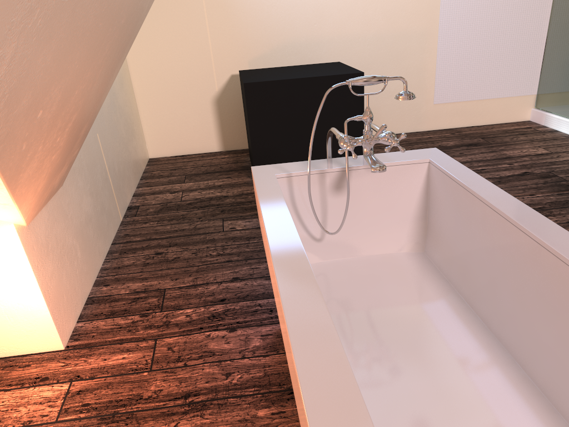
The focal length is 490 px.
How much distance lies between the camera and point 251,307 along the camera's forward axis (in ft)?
7.54

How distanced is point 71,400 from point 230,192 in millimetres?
2141

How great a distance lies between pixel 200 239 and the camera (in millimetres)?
2998

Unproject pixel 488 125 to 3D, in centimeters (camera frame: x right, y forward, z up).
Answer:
(208, 502, 110)

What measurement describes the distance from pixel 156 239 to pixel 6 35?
242 cm

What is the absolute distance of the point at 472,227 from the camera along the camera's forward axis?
167 centimetres

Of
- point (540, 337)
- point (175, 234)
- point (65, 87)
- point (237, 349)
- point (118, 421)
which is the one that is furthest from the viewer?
point (175, 234)

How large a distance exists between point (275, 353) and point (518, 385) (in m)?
0.94

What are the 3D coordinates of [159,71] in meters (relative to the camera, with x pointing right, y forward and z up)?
(-1.12, 4.43, 1.46)

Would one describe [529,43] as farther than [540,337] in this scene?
Yes

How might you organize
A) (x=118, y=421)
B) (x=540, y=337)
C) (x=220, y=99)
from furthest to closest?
(x=220, y=99) → (x=118, y=421) → (x=540, y=337)

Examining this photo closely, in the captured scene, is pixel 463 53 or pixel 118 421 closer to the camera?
pixel 118 421

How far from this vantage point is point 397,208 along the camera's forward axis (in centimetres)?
202

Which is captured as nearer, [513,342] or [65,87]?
[65,87]

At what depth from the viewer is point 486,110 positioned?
498cm

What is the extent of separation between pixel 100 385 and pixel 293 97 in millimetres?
2431

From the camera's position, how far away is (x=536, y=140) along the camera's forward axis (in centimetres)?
440

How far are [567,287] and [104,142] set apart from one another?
284cm

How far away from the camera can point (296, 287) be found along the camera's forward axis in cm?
116

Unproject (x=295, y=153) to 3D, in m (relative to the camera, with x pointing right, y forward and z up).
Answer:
(0.09, 3.77, 0.61)

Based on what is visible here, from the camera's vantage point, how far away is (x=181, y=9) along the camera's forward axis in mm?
4245

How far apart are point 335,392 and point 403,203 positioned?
1302mm

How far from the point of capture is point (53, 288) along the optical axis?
207cm
